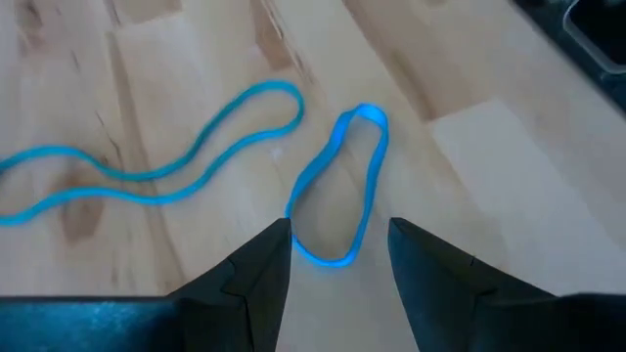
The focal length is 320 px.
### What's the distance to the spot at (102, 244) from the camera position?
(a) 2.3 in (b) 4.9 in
b

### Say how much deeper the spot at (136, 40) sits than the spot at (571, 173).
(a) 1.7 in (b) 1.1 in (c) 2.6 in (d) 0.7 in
b

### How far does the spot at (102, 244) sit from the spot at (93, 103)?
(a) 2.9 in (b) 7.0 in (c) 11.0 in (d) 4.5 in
a

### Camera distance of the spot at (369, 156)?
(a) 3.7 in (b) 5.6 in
b

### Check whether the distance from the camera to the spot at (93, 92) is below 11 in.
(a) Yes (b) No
a

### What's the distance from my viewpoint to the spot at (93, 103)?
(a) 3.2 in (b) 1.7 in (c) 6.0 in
c

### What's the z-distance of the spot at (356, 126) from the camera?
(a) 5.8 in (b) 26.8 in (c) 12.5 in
a

